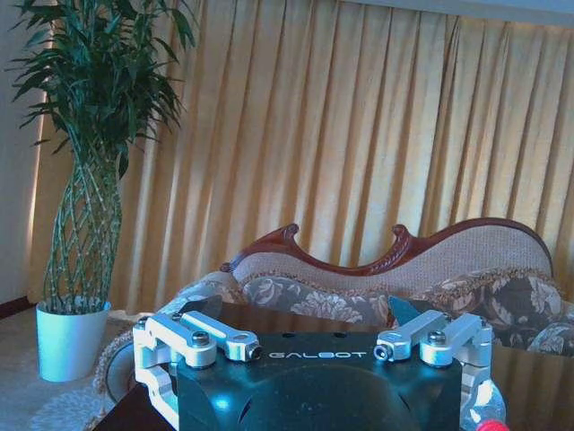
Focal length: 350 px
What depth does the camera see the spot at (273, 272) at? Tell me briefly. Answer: Close to 1.66 metres.
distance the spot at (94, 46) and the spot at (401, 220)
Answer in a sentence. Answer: It's about 1.94 metres.
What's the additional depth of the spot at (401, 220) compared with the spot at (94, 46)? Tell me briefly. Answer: Estimated 0.72 metres.
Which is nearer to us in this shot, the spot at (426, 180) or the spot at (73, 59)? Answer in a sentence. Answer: The closer one is the spot at (73, 59).
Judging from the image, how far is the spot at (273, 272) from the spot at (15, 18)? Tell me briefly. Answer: 2.17 metres
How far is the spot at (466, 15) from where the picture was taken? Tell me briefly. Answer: Roughly 2.27 metres.
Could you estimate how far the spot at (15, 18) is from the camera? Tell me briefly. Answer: 2.10 metres from the camera.
